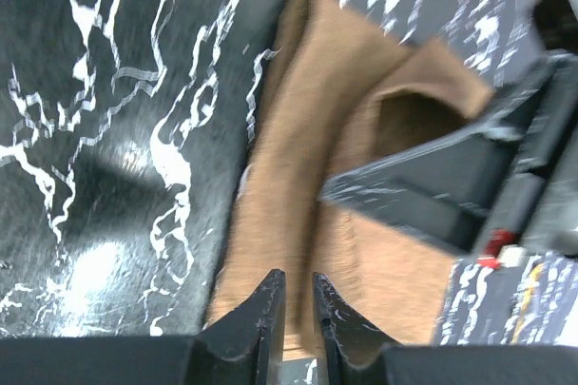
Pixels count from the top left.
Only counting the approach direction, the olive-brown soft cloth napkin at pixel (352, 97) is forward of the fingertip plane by 14 cm.
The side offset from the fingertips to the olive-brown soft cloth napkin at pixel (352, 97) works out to 3 cm to the right.
